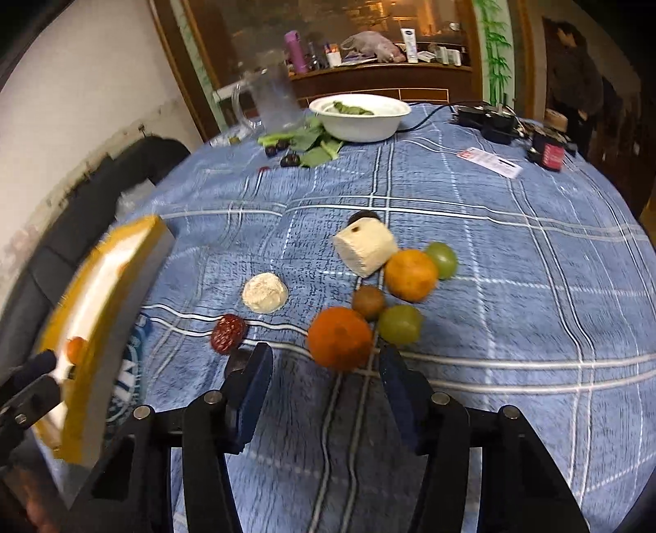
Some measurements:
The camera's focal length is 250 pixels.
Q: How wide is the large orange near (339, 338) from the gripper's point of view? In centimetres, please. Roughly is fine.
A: My estimate is 4 centimetres.
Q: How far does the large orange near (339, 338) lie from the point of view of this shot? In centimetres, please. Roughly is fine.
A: Its depth is about 13 centimetres.
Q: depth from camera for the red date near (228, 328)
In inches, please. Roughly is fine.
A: 6 inches from the camera.
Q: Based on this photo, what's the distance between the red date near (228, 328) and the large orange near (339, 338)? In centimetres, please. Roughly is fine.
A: Roughly 8 centimetres.
